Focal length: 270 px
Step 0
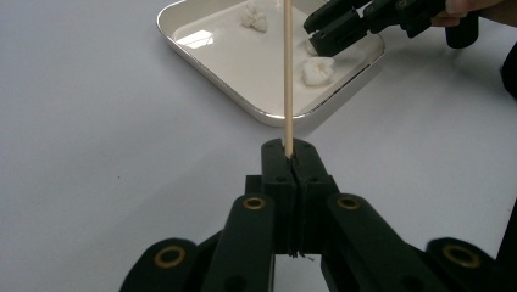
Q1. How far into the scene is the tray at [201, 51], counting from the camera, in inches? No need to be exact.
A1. I'd say 8 inches.

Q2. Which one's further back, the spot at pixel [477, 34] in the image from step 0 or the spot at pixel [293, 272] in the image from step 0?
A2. Probably the spot at pixel [477, 34] in the image from step 0.

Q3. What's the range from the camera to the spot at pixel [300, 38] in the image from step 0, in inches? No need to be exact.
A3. 9 inches or so.

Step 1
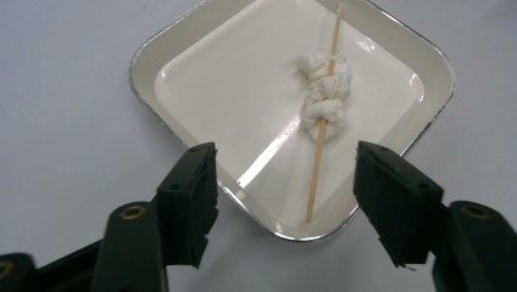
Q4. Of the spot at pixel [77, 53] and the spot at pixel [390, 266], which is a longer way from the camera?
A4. Farther: the spot at pixel [77, 53]

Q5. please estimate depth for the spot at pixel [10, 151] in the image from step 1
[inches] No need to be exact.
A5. Around 6 inches.

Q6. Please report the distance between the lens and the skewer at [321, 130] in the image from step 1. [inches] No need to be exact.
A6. Around 6 inches.

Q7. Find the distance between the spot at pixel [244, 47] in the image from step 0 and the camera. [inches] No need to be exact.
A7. I'd say 9 inches.

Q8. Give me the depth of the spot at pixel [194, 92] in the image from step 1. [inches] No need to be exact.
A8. About 6 inches from the camera.

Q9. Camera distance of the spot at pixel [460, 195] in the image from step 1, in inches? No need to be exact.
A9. It's roughly 6 inches from the lens.

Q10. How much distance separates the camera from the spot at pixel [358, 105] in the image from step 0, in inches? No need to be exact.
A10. Roughly 8 inches.

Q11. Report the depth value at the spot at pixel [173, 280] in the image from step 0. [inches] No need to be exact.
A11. Roughly 2 inches.

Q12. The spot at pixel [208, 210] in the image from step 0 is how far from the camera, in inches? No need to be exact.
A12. Around 6 inches.

